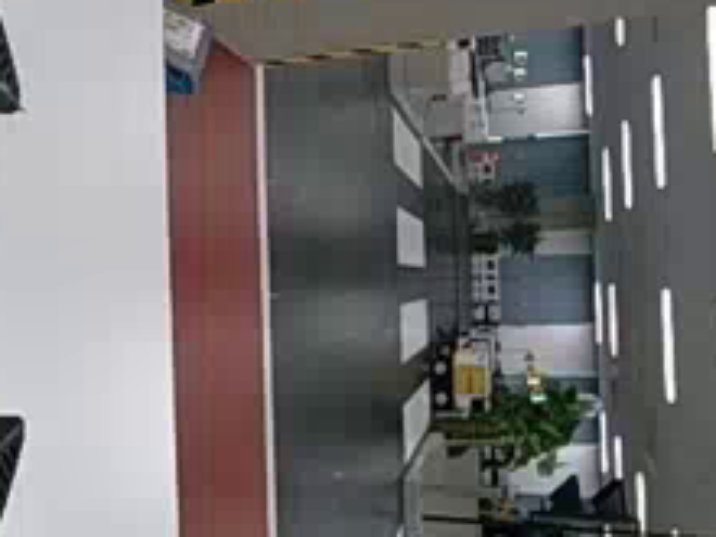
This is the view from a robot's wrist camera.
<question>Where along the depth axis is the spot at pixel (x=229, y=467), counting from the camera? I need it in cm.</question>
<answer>Its depth is about 264 centimeters.</answer>
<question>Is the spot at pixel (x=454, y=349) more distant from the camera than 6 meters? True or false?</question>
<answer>True.</answer>
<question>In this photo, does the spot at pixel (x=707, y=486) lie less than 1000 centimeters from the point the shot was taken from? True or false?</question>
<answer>True.</answer>
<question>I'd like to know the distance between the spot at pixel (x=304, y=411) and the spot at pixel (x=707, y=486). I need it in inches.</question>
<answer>I'd say 190 inches.</answer>
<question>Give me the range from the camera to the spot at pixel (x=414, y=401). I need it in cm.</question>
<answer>About 761 centimeters.</answer>
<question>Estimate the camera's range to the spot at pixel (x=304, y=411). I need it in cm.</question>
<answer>365 centimeters from the camera.</answer>
